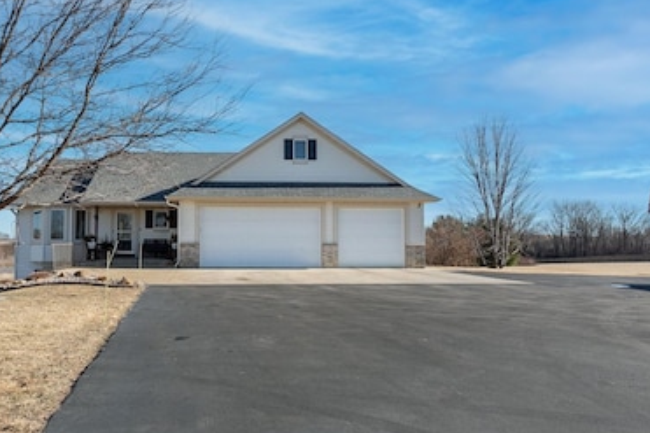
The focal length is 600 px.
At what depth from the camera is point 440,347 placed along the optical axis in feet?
27.5

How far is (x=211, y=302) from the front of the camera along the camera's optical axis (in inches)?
499

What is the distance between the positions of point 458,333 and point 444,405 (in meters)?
3.95

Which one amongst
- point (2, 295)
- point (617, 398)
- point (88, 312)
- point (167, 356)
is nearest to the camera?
point (617, 398)

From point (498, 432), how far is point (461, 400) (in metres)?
0.86

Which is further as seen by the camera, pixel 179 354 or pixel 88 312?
pixel 88 312

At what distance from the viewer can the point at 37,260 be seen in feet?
81.2

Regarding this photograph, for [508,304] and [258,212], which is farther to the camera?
[258,212]

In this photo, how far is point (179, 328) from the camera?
9.27 m

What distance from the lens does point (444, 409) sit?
5538 millimetres

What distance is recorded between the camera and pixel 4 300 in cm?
1203

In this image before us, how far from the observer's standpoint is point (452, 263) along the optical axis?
3535 cm

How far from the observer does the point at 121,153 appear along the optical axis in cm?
1021

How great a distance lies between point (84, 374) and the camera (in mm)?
6290

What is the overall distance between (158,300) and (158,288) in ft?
9.32

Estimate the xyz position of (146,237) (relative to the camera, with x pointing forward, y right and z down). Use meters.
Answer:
(25.49, -7.78, 0.93)

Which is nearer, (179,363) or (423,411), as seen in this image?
(423,411)

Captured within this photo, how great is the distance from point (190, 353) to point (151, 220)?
63.1ft

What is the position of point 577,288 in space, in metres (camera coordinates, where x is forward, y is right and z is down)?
(17.89, 6.82, 1.99)

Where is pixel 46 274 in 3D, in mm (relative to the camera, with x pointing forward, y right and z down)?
(16737, -8154, 1708)

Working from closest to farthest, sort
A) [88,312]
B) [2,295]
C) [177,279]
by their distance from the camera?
[88,312], [2,295], [177,279]

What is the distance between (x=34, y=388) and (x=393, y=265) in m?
20.3

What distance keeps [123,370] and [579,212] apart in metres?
59.4
